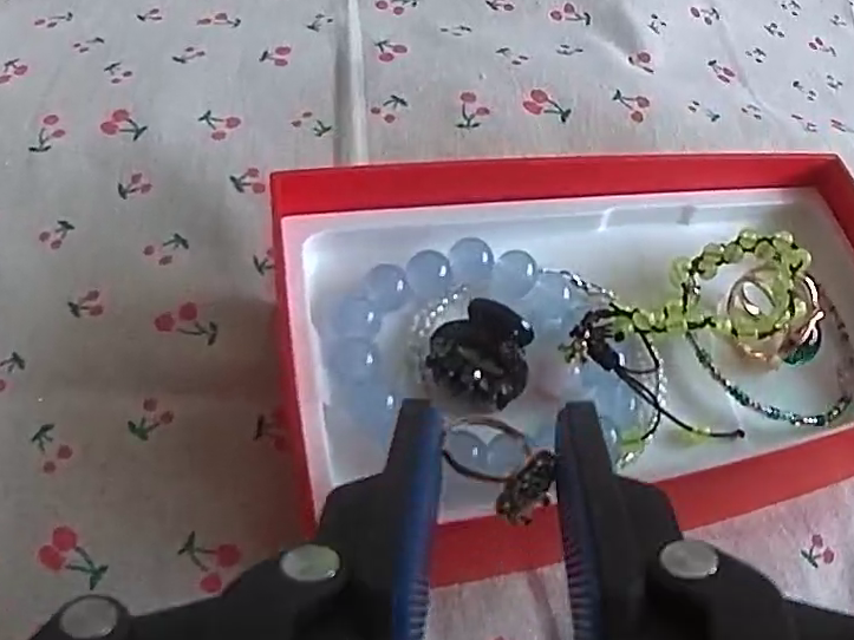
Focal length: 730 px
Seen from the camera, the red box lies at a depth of 14.6 cm.
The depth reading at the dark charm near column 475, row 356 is 16.1 cm.
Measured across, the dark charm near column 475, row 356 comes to 2.3 cm.
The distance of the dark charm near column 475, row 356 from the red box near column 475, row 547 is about 4.3 cm.
